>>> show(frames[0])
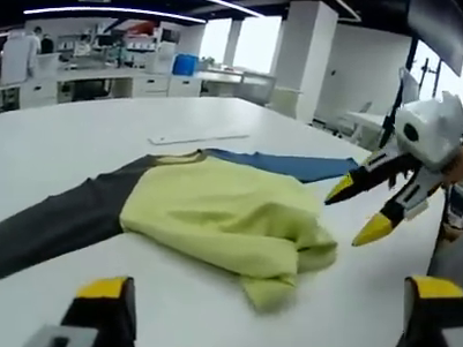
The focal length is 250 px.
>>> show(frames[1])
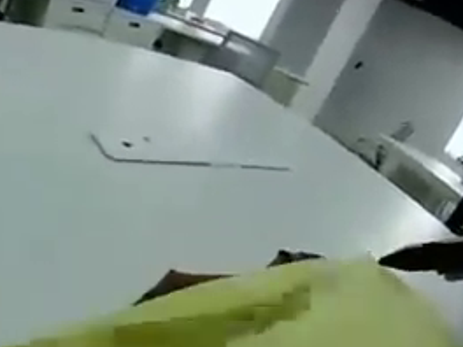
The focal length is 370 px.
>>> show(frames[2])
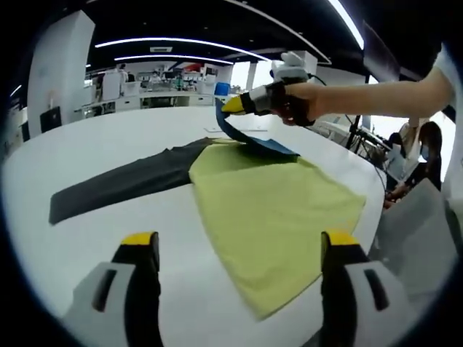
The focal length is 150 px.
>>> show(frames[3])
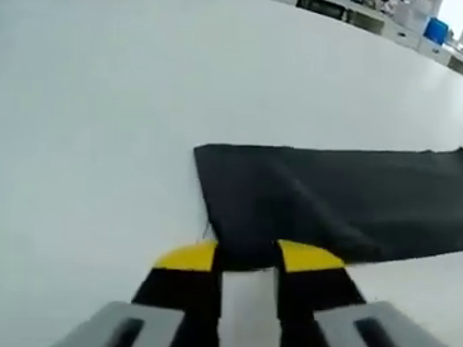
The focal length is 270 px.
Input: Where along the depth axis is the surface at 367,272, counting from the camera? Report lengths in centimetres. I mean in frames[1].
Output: 32.2 centimeters
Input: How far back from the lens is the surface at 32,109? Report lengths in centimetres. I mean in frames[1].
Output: 34.4 centimeters
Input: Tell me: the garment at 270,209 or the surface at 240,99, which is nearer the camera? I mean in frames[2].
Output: The garment at 270,209
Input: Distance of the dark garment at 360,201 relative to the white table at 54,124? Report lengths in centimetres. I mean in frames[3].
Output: 23.7 centimeters
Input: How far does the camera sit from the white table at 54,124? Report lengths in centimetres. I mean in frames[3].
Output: 17.6 centimeters
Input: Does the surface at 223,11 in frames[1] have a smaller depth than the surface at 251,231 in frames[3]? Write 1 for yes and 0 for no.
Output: 0
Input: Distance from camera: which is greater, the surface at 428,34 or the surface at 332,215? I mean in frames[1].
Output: The surface at 428,34
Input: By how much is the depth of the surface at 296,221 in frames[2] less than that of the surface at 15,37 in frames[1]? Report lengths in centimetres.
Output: 34.7 centimeters
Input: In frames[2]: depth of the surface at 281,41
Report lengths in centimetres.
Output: 320.3 centimeters
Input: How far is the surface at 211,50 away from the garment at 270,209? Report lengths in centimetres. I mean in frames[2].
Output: 716.8 centimeters
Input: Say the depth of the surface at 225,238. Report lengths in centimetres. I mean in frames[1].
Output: 29.1 centimeters
